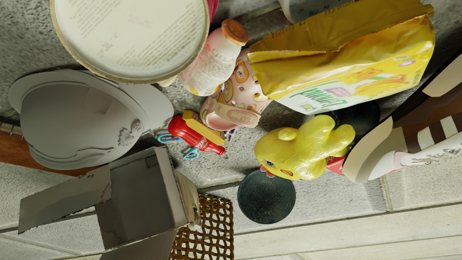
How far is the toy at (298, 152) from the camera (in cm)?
57.2
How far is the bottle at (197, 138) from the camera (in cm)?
60.2
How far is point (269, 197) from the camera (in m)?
0.766
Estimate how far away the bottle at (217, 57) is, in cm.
42.0
